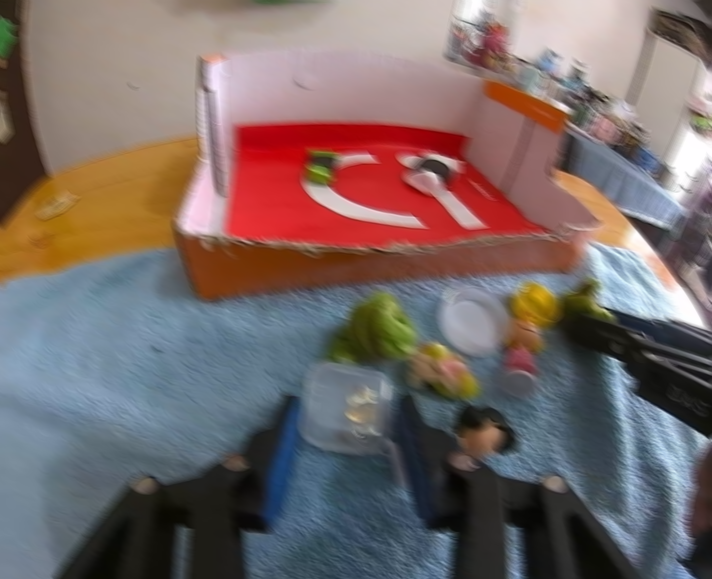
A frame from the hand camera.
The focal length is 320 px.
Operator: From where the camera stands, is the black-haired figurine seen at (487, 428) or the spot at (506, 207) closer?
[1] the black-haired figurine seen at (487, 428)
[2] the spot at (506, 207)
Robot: [1]
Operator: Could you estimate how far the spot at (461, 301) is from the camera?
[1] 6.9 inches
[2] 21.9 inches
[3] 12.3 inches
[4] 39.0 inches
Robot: [1]
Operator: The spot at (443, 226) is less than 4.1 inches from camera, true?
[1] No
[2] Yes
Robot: [1]
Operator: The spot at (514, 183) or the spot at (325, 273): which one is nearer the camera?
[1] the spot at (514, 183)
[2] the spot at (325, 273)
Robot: [2]
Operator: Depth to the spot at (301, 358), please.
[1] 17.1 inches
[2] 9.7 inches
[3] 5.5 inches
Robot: [3]
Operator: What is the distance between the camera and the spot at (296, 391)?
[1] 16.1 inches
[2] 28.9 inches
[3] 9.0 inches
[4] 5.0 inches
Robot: [4]
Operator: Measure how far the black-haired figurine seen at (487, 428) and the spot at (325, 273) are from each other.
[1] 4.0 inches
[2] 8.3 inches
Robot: [1]
